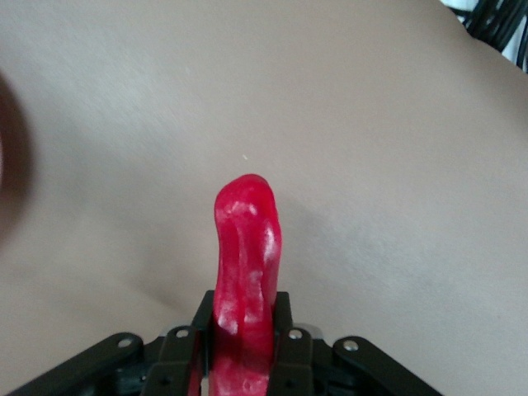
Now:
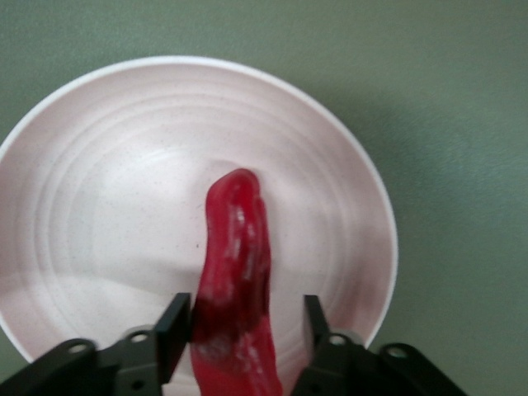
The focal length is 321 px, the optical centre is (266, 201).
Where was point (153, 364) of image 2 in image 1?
on the gripper
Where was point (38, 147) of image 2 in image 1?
out of view
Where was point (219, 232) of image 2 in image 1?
moved
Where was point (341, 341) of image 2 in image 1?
on the gripper
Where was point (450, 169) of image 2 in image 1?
[85, 130]
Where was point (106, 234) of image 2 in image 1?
out of view
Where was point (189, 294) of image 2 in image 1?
on the gripper
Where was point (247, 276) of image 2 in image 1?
moved
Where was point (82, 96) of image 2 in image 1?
out of view
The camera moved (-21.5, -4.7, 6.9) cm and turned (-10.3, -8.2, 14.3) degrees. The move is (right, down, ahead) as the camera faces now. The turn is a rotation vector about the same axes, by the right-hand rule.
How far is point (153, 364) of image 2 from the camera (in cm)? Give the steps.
In image 1: it moves with the camera, so can't triangulate
Estimated depth ≈ 9.4 cm
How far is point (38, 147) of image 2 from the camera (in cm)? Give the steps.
In image 1: out of view, so can't triangulate
Estimated depth ≈ 14.2 cm
